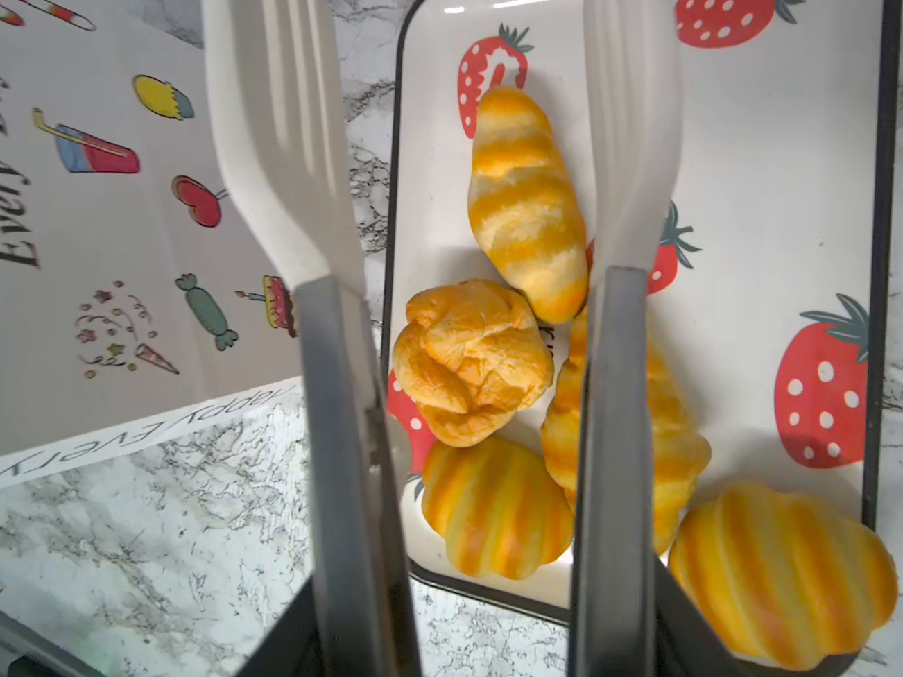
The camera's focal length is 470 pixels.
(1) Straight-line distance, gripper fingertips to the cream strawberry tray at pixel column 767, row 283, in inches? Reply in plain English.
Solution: 8.3 in in a straight line.
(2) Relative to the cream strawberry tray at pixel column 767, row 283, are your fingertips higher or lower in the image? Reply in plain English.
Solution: The fingertips are lower in the image.
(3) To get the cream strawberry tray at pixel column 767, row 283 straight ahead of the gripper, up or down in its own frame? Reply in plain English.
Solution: Shift down.
